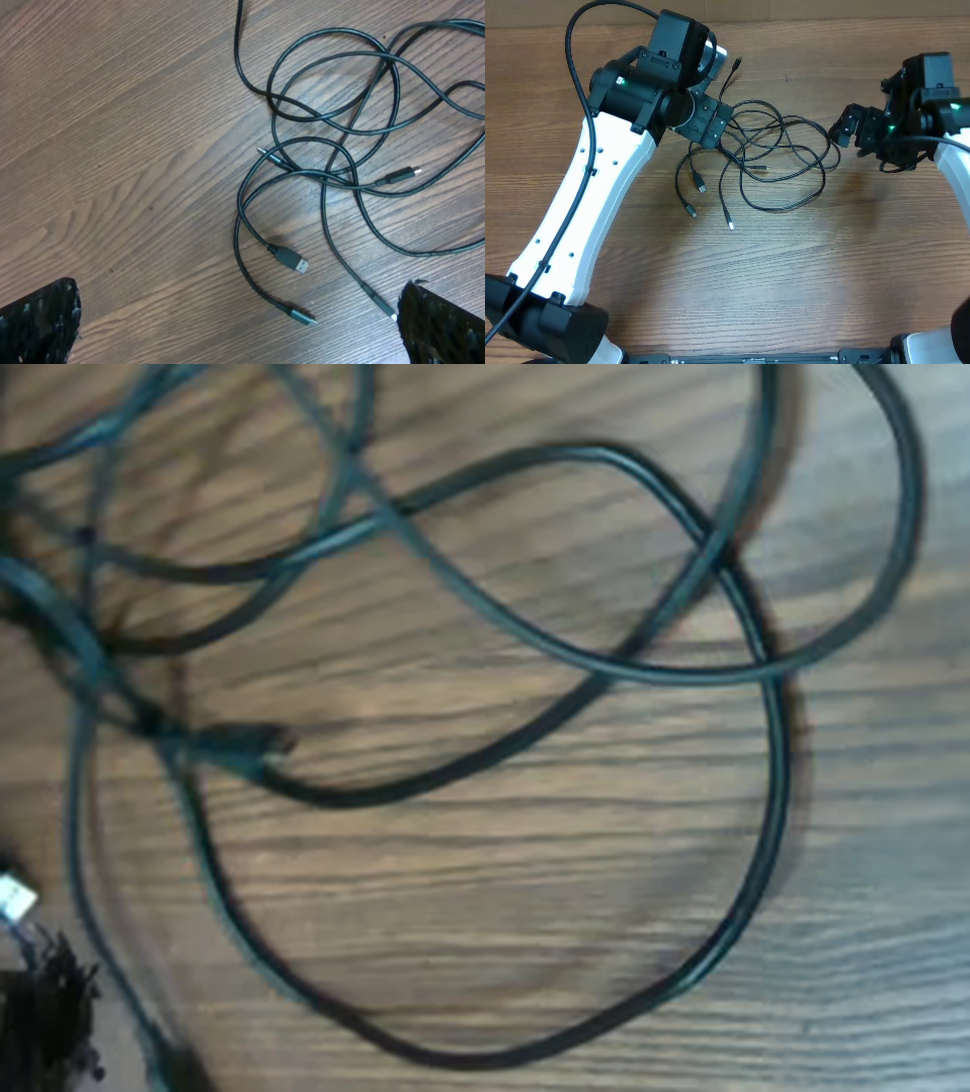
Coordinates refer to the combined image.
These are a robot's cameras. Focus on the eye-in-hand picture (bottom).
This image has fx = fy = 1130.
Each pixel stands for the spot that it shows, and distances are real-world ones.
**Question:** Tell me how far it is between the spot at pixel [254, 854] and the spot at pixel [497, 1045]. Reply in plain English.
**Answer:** The straight-line distance between the spot at pixel [254, 854] and the spot at pixel [497, 1045] is 85 mm.

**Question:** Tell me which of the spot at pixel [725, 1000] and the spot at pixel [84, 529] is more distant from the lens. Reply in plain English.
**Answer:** Given the spot at pixel [725, 1000] and the spot at pixel [84, 529], the farther one from the lens is the spot at pixel [84, 529].

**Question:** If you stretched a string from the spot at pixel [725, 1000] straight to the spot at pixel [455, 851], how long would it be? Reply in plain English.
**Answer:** distance from the spot at pixel [725, 1000] to the spot at pixel [455, 851] is roughly 77 mm

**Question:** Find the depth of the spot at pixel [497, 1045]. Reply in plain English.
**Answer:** Measured from the camera, the spot at pixel [497, 1045] is 301 mm away.

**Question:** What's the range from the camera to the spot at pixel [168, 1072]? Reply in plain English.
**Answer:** The range from the camera to the spot at pixel [168, 1072] is 356 mm.

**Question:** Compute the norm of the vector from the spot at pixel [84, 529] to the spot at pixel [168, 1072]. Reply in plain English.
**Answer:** Straight-line distance, the spot at pixel [84, 529] to the spot at pixel [168, 1072]: 160 mm.

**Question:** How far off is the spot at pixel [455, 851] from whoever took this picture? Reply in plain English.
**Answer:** The spot at pixel [455, 851] sits 293 mm from the camera.

